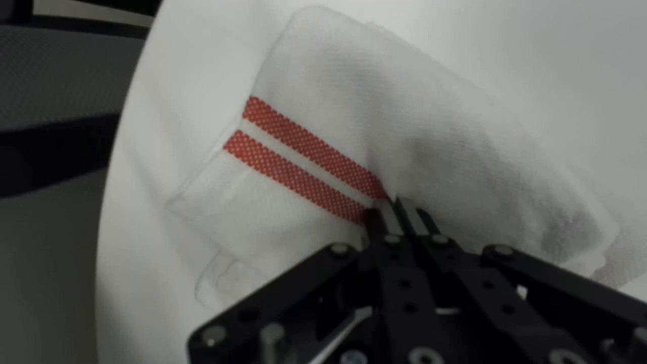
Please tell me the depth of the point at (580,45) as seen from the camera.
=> 148 millimetres
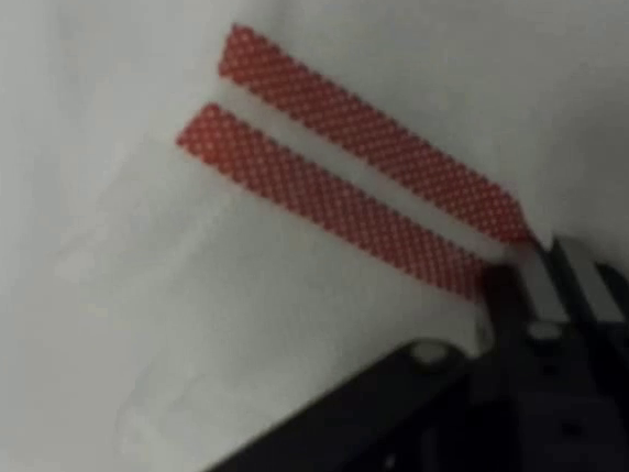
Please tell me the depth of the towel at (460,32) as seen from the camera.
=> 154 millimetres
